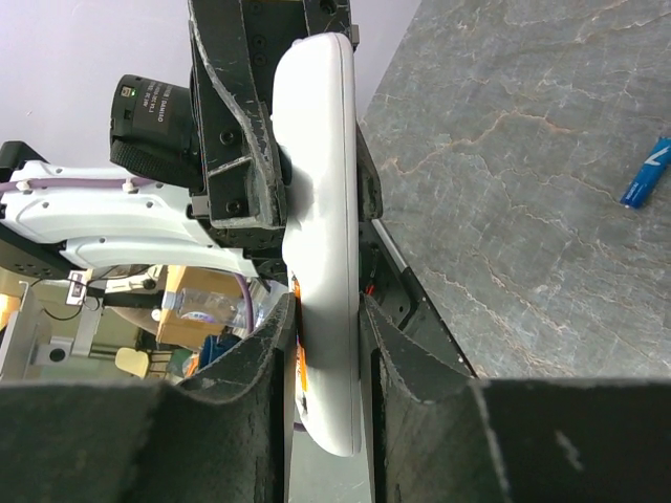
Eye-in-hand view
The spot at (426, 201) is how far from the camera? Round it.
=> Around 17 inches.
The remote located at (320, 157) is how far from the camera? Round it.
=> Around 4 inches.
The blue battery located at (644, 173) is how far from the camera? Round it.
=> Around 9 inches.
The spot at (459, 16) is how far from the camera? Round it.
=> Around 18 inches.
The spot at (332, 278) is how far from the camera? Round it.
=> Around 5 inches.
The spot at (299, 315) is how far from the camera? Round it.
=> Around 5 inches.
